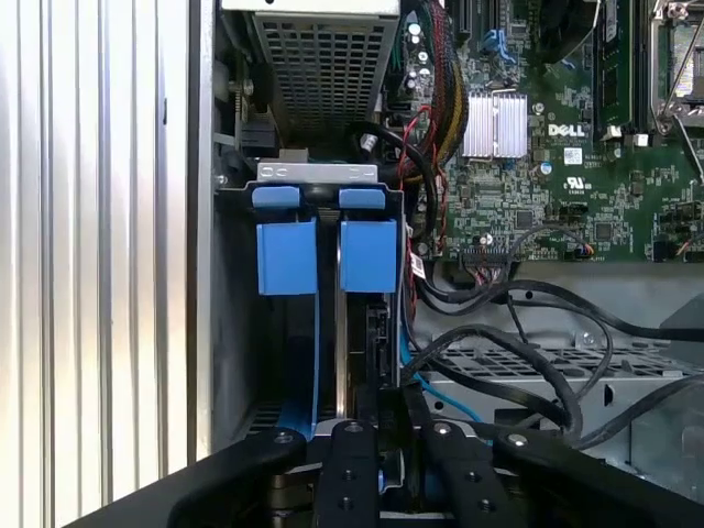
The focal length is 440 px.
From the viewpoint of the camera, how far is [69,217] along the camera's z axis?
0.987 feet

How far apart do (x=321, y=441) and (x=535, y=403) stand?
0.126 meters

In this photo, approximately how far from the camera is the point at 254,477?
0.301ft

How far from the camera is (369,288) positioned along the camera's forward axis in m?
0.160

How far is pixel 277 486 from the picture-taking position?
0.313 ft

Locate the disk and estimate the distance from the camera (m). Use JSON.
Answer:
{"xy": [370, 259], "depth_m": 0.160}

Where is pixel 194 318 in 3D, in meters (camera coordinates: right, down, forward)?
(-0.053, 0.016, 0.146)

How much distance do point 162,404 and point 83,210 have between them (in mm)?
146

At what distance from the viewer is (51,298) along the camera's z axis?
0.299 metres

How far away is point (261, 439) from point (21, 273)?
28.7cm

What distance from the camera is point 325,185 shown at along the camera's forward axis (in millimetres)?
161

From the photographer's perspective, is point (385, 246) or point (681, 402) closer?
point (385, 246)

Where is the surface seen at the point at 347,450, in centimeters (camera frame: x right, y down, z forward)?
(-0.1, 4.0, 9.6)

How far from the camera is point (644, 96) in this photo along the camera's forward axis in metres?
0.299

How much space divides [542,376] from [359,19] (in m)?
0.191

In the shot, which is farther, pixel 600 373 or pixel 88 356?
pixel 88 356

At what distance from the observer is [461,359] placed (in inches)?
10.82
